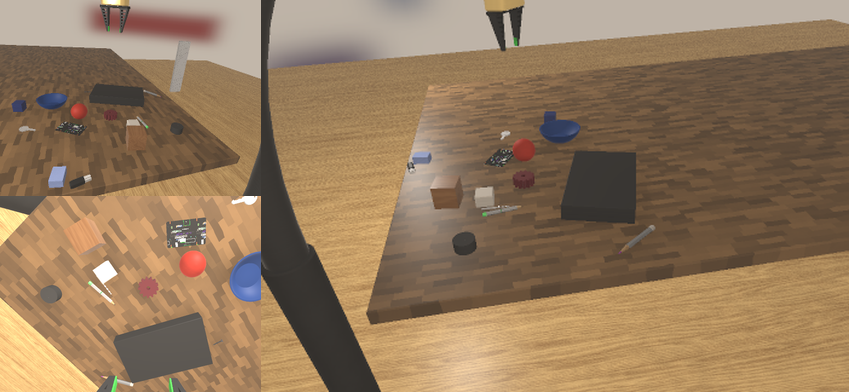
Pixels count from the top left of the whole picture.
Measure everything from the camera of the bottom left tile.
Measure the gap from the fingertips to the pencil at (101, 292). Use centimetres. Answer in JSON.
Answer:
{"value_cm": 31.6}
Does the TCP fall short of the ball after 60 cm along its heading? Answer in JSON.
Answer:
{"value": false}
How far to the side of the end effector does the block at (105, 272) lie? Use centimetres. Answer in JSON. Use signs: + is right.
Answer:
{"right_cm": -9.3}
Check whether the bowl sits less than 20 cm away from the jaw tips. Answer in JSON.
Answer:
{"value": false}
